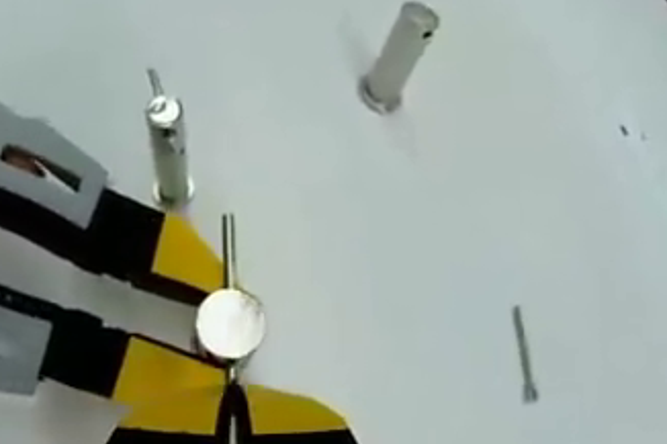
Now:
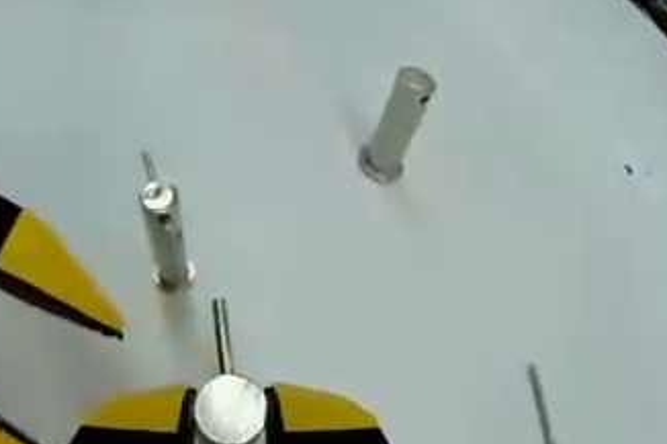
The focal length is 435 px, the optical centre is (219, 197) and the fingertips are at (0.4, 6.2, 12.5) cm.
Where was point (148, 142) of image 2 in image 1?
[152, 58]
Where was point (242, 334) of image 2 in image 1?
[242, 248]
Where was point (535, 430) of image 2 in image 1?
[515, 370]
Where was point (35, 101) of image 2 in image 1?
[39, 21]
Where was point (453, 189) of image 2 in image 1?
[448, 125]
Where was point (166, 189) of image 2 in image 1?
[172, 104]
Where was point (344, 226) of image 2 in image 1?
[342, 150]
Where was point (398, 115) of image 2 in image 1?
[400, 48]
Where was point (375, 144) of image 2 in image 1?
[375, 74]
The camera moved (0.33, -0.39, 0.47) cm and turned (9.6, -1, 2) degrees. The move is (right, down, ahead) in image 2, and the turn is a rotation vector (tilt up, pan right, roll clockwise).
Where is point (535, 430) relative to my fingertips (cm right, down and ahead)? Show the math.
Match in image 1: (515, 370)
Lens distortion: too large to triangulate
Depth ≈ 14.3 cm
Right of the camera ≈ 15.0 cm
Down from the camera ≈ 11.1 cm
Offset = (right, down, depth) - fingertips = (15.0, 11.1, 14.3) - (0.4, 6.2, 12.5) = (14.6, 4.9, 1.8) cm
Between the fingers? no
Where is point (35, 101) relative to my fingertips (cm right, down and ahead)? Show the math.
Match in image 1: (39, 21)
Lens distortion: too large to triangulate
Depth ≈ 26.3 cm
Right of the camera ≈ -12.1 cm
Down from the camera ≈ -6.3 cm
Offset = (right, down, depth) - fingertips = (-12.1, -6.3, 26.3) - (0.4, 6.2, 12.5) = (-12.5, -12.5, 13.8) cm
Between the fingers? no
